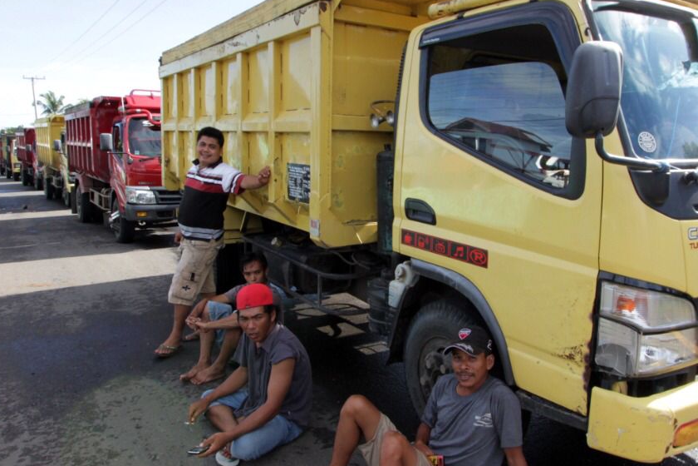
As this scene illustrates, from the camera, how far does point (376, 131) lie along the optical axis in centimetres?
390

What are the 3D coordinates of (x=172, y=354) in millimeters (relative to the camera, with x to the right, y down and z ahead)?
(-1540, 1060, 4913)

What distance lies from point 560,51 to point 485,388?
150 cm

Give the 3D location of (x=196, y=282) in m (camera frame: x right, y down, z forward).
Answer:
(-1.33, 0.43, 4.95)

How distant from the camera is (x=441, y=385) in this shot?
2852mm

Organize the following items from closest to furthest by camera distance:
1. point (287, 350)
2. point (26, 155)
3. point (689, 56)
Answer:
point (689, 56)
point (287, 350)
point (26, 155)

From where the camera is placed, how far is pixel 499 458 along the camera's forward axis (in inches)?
106

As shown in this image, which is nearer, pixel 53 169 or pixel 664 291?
pixel 664 291

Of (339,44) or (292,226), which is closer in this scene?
(339,44)

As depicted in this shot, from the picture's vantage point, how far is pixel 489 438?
265 cm

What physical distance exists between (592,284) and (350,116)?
1976mm

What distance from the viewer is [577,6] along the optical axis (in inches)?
98.3

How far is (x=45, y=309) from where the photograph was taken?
6.28 metres

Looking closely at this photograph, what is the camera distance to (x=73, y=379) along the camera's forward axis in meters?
4.36

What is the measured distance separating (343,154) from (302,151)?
1.18ft

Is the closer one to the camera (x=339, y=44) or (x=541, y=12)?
(x=541, y=12)

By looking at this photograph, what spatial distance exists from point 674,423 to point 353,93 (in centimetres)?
259

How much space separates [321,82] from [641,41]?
1.80 metres

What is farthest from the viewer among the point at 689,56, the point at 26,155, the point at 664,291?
the point at 26,155

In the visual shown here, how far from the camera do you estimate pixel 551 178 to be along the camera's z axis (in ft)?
8.48

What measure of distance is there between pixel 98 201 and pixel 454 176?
37.0 feet

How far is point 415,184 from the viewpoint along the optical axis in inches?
129

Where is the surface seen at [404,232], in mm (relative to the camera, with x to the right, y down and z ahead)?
(315, 0, 3383)
